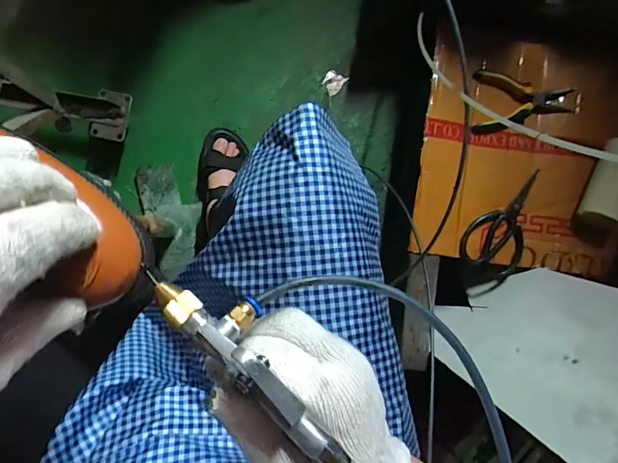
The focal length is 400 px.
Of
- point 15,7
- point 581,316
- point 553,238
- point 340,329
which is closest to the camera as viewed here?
point 340,329

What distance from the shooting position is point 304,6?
0.921m

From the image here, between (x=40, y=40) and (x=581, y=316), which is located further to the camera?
(x=40, y=40)

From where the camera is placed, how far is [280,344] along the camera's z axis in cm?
20.8

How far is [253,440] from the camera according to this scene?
19.0 centimetres

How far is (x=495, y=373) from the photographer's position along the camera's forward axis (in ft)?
2.130

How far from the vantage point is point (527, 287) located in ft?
2.219

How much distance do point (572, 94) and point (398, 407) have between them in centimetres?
70.6

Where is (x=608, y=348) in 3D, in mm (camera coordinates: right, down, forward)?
(394, 154, 524)

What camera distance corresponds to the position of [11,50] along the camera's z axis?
867 millimetres

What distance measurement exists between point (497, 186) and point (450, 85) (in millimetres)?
208

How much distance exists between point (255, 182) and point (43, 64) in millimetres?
795

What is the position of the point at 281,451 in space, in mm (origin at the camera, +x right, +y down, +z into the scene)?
(-13, 106, 192)

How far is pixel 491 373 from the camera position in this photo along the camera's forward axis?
2.147ft

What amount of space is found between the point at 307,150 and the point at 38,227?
0.262 m

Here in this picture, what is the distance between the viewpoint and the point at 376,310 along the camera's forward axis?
0.388 metres

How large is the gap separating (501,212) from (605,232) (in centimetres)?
22.3

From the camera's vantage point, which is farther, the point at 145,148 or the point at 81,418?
the point at 145,148

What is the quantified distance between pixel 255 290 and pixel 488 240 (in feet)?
1.765

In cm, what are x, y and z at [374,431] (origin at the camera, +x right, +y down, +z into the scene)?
(3.5, 10.6, 21.1)

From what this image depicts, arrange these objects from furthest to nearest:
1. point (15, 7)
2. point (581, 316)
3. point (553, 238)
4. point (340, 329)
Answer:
1. point (15, 7)
2. point (553, 238)
3. point (581, 316)
4. point (340, 329)

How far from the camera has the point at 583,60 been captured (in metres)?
0.744

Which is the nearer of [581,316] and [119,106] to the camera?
[581,316]
